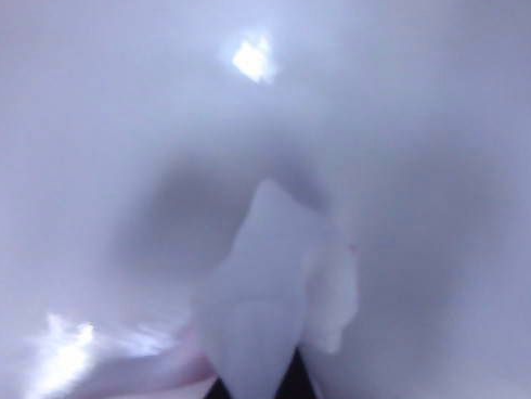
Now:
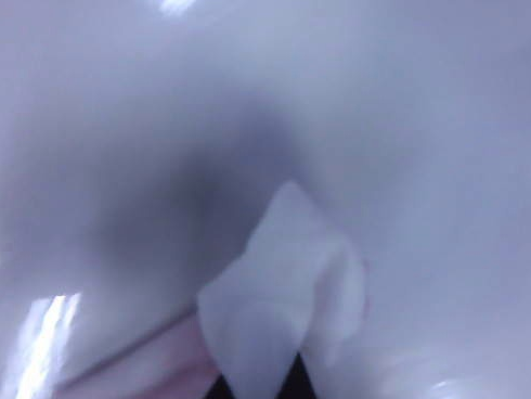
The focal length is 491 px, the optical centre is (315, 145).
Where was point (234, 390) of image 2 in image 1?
on the gripper
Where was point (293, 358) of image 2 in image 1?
on the gripper
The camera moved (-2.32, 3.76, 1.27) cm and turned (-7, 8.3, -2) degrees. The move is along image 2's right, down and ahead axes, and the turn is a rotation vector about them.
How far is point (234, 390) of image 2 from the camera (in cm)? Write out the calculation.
Match in image 1: it moves with the camera, so can't triangulate
Depth ≈ 7.8 cm
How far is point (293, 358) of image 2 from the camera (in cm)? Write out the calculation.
Match in image 1: it moves with the camera, so can't triangulate
Depth ≈ 8.7 cm
